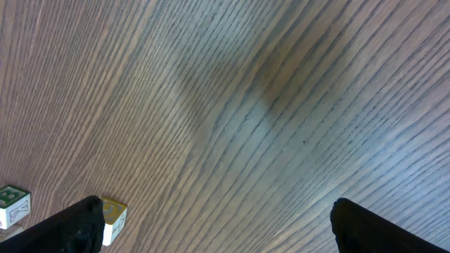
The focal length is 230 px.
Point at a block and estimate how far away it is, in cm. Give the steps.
Position in the image: (15, 196)
Edges: (15, 187), (15, 222)
Apparent span = 222 - 187 = 35 px
True span ~ 3.9 cm
Distance = focal length * true span / apparent span = 230 * 3.9 / 35 = 25.6 cm
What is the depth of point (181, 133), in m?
0.21
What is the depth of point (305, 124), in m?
0.19
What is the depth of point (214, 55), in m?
0.18
